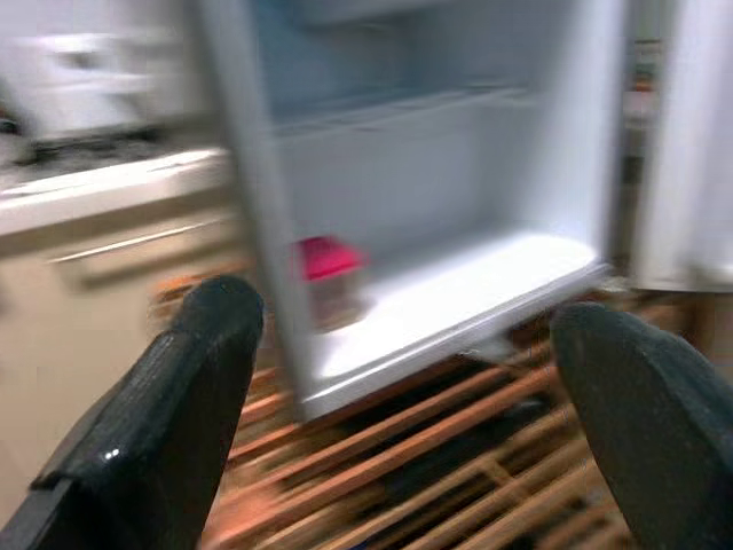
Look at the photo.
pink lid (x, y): (329, 257)
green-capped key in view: no
